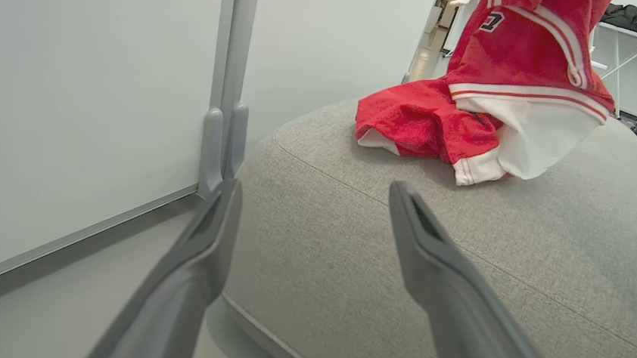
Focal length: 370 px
<question>depth of the held garment @ (538,25)
Measure in centimetres.</question>
<answer>approximately 35.4 cm</answer>
<question>From where this photo was taken, how far away is the surface at (26,211) (centimetres)?</question>
<answer>approximately 45.7 cm</answer>
<question>I need the depth offset of the surface at (369,38) relative to the surface at (68,110), please. Measure in centimetres.</question>
<answer>approximately 59.4 cm</answer>
<question>What's the distance to the surface at (470,87) from the camera position (centimetres)?</question>
<answer>approximately 38.1 cm</answer>
<question>How much is the distance from the held garment @ (538,25) to the surface at (68,110) (centimetres)?</question>
<answer>approximately 53.6 cm</answer>
<question>Tell me how much more distant the surface at (626,59) is than the surface at (350,127). Measure in centimetres.</question>
<answer>approximately 267.5 cm</answer>
<question>depth from camera for the surface at (320,37)
Measure in centimetres.</question>
<answer>approximately 83.9 cm</answer>
<question>Give me the direct distance from the surface at (26,211) to the surface at (350,127). Measure in centimetres.</question>
<answer>approximately 42.9 cm</answer>
